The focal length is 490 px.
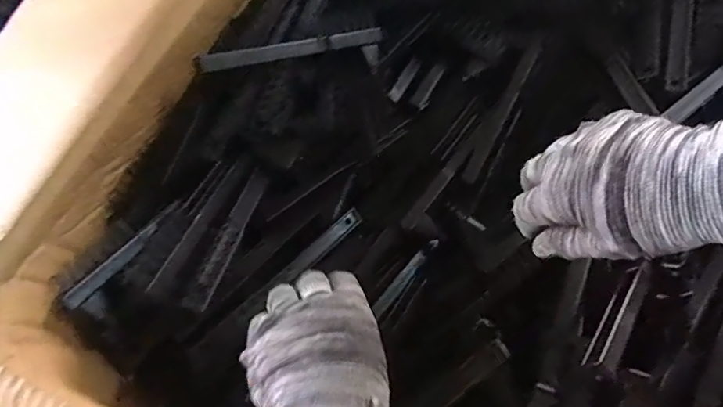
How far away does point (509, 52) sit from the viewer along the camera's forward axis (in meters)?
0.484

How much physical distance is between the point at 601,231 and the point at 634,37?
0.273 m

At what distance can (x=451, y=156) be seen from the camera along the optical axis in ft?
1.556

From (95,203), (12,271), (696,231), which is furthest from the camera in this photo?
(95,203)

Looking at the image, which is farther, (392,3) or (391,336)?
(392,3)

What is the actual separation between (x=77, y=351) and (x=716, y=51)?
58.5 cm

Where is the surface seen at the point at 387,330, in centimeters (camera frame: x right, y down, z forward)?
(2.3, 11.0, 42.8)

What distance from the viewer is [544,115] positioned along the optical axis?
47.7 centimetres

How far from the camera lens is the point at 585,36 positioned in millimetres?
460

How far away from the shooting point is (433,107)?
0.484 metres

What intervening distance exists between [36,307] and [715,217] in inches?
16.81

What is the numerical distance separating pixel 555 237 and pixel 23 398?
33.2cm

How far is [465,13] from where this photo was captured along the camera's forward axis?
0.481 metres

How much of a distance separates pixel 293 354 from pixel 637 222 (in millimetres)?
188

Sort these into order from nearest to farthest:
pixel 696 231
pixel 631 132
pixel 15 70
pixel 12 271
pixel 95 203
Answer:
pixel 696 231
pixel 631 132
pixel 12 271
pixel 95 203
pixel 15 70

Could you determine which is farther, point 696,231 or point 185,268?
point 185,268

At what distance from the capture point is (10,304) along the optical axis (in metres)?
0.344

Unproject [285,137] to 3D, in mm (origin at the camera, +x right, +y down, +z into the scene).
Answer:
(-69, -60, 444)

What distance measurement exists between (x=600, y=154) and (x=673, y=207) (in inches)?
1.71

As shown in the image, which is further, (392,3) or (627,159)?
(392,3)

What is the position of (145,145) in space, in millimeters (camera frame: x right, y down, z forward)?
(-185, -49, 421)

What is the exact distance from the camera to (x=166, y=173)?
1.387 ft

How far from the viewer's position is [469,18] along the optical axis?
1.580ft
